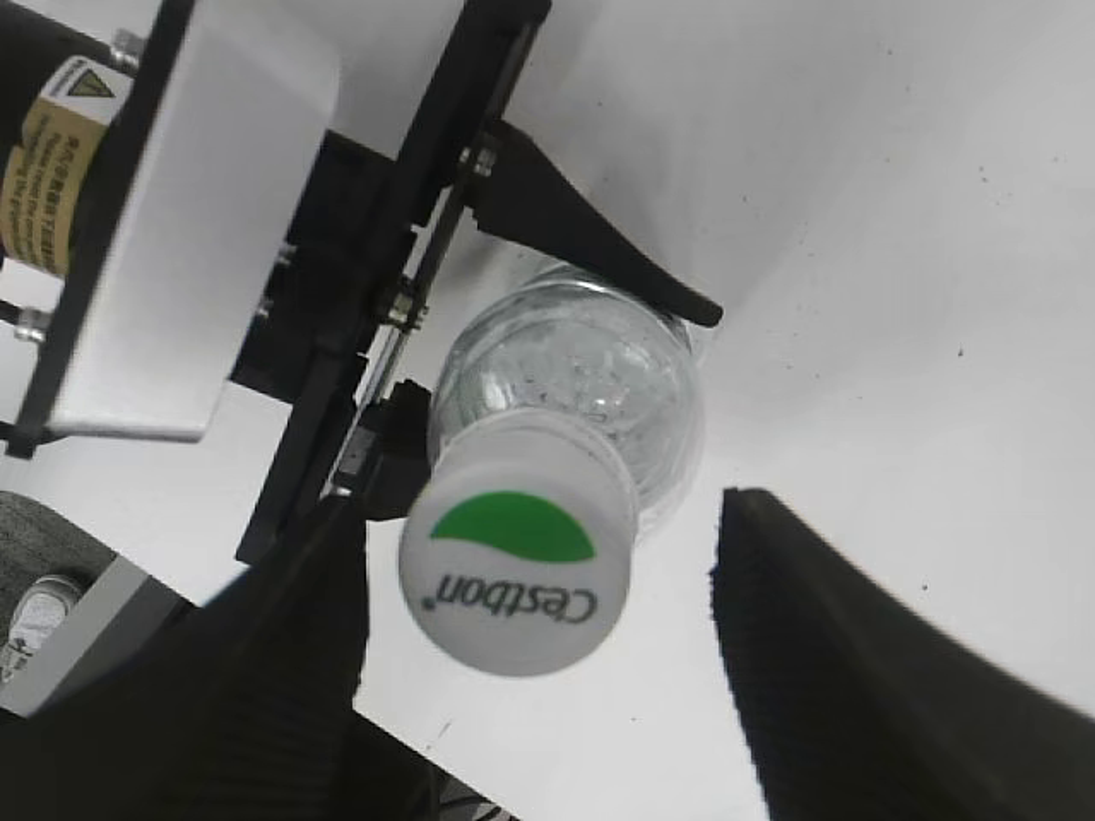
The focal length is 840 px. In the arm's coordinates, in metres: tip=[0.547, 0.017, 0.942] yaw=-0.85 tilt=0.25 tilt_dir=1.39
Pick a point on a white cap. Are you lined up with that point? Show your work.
White cap: pixel (515, 565)
Spot straight below the gripper: (543, 554)
Gap right in the picture ≈ -0.002 m
Gap up in the picture ≈ 0.004 m
Picture right, in the arm's axes = (cos(yaw), sin(yaw)) = (cos(-0.85), sin(-0.85)) = (0.660, -0.751)
Picture up, in the arm's axes = (-sin(yaw), cos(yaw)) = (0.751, 0.660)
Move = gap right × picture right + gap up × picture up = -0.002 × (0.660, -0.751) + 0.004 × (0.751, 0.660) = (0.002, 0.004) m
New position = tip + move = (0.547, 0.017) + (0.002, 0.004) = (0.549, 0.021) m
Length of the move = √(0.002² + 0.004²) = 0.004 m
Lined up (within 0.02 m)? 0.004 < 0.02, so yes
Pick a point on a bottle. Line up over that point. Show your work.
Bottle: pixel (592, 366)
Spot straight below the gripper: (543, 554)
Gap right in the picture ≈ 0.002 m
Gap up in the picture ≈ 0.016 m
Picture right, in the arm's axes = (cos(yaw), sin(yaw)) = (cos(-0.85), sin(-0.85)) = (0.660, -0.751)
Picture up, in the arm's axes = (-sin(yaw), cos(yaw)) = (0.751, 0.660)
Move = gap right × picture right + gap up × picture up = 0.002 × (0.660, -0.751) + 0.016 × (0.751, 0.660) = (0.013, 0.009) m
New position = tip + move = (0.547, 0.017) + (0.013, 0.009) = (0.560, 0.026) m
Length of the move = √(0.013² + 0.009²) = 0.016 m
Lined up to begin with (within 0.02 m)? 0.016 < 0.02, so yes
